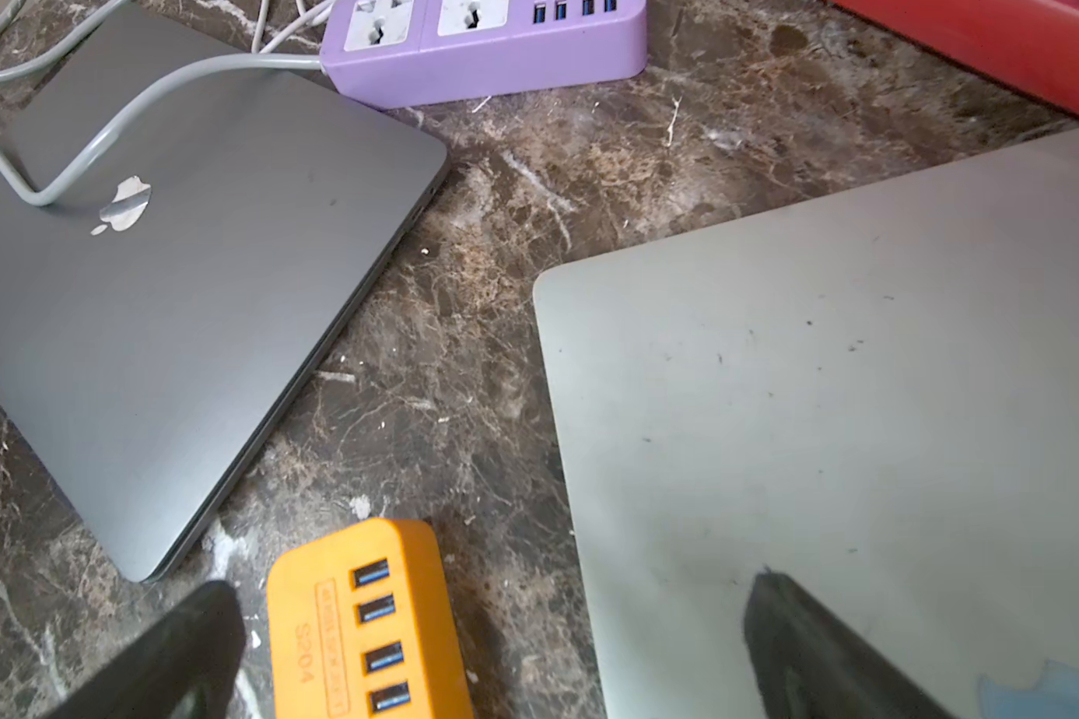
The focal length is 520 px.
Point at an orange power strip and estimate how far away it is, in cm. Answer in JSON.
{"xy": [369, 669], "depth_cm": 15.5}
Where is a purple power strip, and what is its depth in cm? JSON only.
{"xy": [400, 56], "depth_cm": 24.9}
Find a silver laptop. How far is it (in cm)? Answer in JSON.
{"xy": [146, 338], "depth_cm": 24.4}
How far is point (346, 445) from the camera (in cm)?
21.5
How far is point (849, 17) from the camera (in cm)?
23.0
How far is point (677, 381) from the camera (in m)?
0.18
